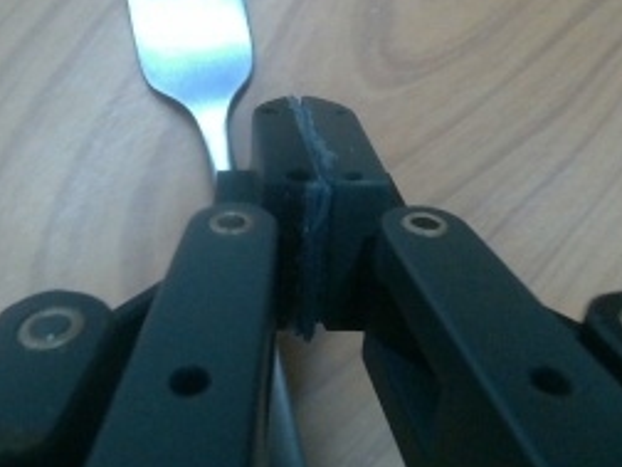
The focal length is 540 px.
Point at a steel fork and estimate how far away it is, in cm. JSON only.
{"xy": [186, 16], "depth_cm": 11.2}
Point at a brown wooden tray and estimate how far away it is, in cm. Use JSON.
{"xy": [539, 35], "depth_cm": 12.4}
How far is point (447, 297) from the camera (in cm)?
6.4
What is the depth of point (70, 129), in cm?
10.8
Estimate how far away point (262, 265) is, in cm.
7.0
